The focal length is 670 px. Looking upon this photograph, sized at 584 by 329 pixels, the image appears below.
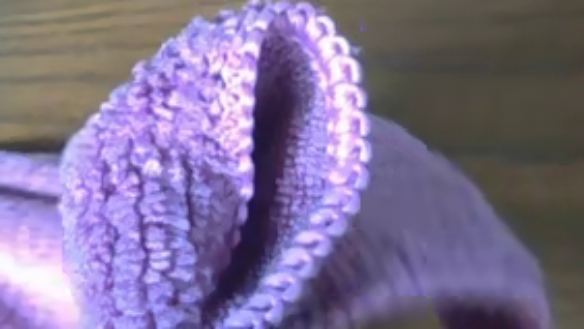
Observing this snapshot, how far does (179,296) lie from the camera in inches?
3.14

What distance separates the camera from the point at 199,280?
83 mm

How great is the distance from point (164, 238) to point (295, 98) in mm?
28

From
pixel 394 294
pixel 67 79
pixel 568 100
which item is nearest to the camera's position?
pixel 394 294

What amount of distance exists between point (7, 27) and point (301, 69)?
0.21 meters

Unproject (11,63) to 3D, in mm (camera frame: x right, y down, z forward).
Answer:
(-115, -42, 261)

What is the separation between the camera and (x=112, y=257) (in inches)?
3.19

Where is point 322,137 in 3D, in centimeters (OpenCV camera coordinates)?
(0.4, -0.4, 9.1)

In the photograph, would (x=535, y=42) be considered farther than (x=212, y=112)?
Yes

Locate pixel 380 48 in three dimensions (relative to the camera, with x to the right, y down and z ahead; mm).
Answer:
(27, -37, 220)

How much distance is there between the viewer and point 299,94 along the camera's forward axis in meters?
0.10

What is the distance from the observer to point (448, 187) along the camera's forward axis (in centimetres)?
18.9

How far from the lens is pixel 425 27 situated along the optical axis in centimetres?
21.8

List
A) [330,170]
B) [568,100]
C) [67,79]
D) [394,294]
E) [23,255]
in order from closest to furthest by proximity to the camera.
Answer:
[330,170] < [394,294] < [568,100] < [23,255] < [67,79]

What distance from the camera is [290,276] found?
81 millimetres

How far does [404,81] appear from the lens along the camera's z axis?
0.21 metres

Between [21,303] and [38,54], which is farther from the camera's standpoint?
[38,54]

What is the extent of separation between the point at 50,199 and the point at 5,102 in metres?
0.05

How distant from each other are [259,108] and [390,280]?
0.242 feet

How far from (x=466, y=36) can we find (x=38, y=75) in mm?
158

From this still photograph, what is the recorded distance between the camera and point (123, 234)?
82 millimetres

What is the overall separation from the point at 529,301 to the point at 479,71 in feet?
0.22

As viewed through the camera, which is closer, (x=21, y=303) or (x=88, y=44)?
(x=21, y=303)
